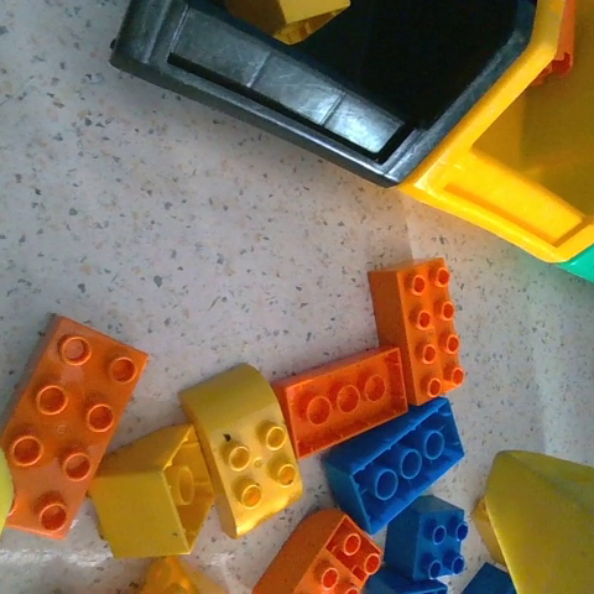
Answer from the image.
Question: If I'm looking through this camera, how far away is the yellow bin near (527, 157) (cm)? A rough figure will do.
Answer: 28 cm.

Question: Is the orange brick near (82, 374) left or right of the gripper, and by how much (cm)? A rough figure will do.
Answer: Left 5 cm.

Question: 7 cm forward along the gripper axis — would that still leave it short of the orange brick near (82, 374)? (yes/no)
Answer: No.

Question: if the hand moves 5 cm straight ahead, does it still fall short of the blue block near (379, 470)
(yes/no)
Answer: Yes.

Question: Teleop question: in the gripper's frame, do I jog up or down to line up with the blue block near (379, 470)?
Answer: Down.

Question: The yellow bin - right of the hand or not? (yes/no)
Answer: Yes.

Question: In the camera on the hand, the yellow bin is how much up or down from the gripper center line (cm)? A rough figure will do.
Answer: Up 2 cm.

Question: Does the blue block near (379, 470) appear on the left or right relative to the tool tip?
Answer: Right.

